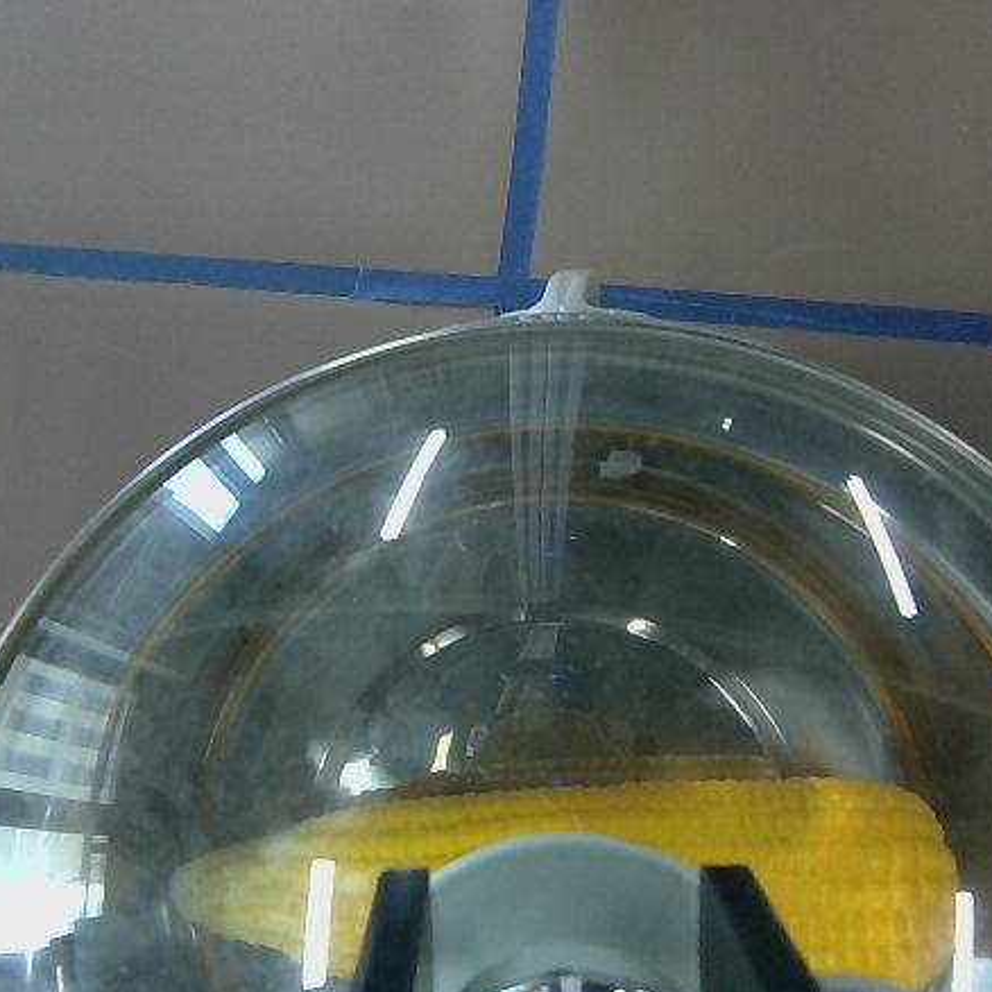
Operator: You're looking through the wrist camera. How would you move to aim straight at the lid?
Robot: right by 0.9 cm / up by 4.2 cm
Operator: How far is the corn in front of your fingers, counting only the gripper's forward direction?
Robot: 6.3 cm
Operator: Operator question: is the corn on the right of the gripper? (yes/no)
Robot: yes
